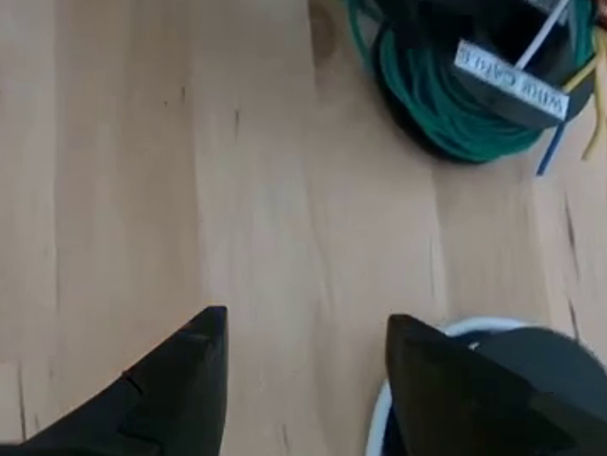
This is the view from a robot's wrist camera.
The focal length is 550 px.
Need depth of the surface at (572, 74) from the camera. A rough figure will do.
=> 19 centimeters
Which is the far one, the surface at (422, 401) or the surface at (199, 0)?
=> The surface at (199, 0)
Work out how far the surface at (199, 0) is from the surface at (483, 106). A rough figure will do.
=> 10 centimeters
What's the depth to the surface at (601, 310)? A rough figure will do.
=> 22 centimeters
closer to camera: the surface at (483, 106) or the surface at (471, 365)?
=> The surface at (471, 365)
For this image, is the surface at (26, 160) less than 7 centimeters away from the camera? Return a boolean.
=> False
